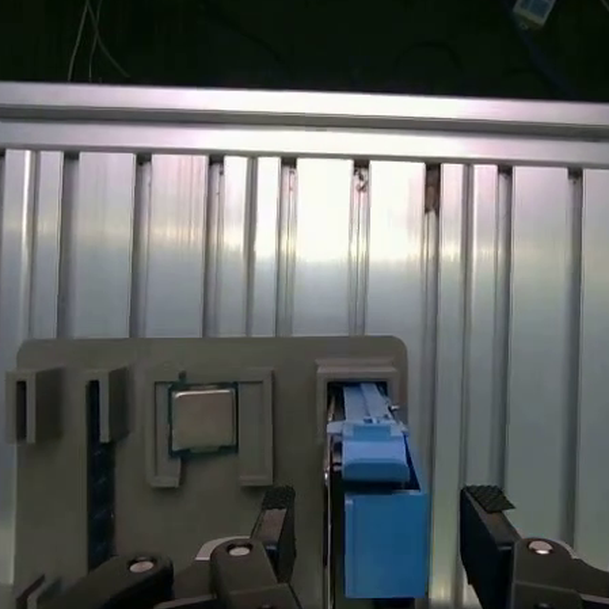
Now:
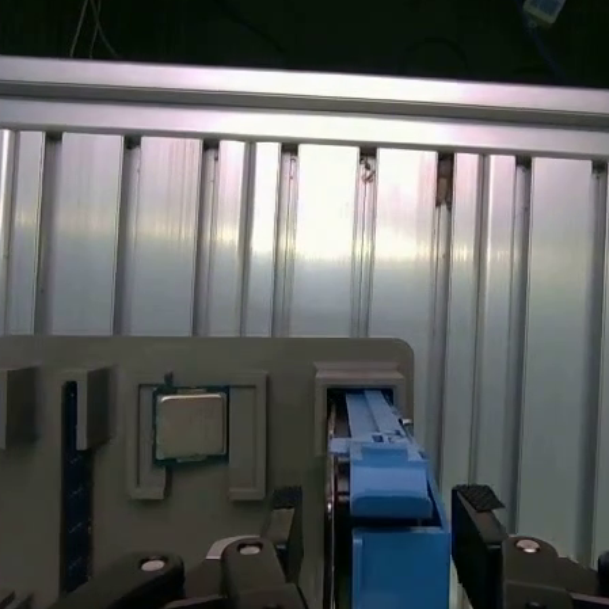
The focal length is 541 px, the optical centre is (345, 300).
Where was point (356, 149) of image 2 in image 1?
[350, 162]
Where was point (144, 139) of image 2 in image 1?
[154, 156]
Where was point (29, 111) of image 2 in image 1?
[48, 133]
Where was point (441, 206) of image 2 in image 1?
[430, 213]
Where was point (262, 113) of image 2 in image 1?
[262, 130]
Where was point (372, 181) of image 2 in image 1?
[365, 190]
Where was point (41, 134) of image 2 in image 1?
[60, 154]
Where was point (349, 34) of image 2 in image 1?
[343, 40]
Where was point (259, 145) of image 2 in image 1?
[261, 160]
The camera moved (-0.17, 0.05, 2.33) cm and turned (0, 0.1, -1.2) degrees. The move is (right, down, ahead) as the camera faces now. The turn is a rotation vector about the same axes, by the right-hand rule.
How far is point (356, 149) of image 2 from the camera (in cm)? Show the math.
In image 1: (350, 162)
Lens distortion: small
With the camera's turn undone = (350, 162) rotated by (0, -0.1, 1.2) degrees = (352, 162)
Parallax in y = 162 − 149 = 13 px
Pixels from centre = 162 − 300 = -138 px
Depth = (focal length × move down − pixels from centre × move ahead) / parallax = (541 × 0.05 − (-138) × 2.33) / 13 = (27.05 − (-321.54)) / 13 = 348.59 / 13 = 26.8 cm
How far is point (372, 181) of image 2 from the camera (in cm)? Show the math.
In image 1: (365, 190)
Lens distortion: small
With the camera's turn undone = (365, 190) rotated by (0, -0.1, 1.2) degrees = (366, 190)
Parallax in y = 190 − 181 = 9 px, too small to triangulate
Depth by eye ≈ 27.9 cm
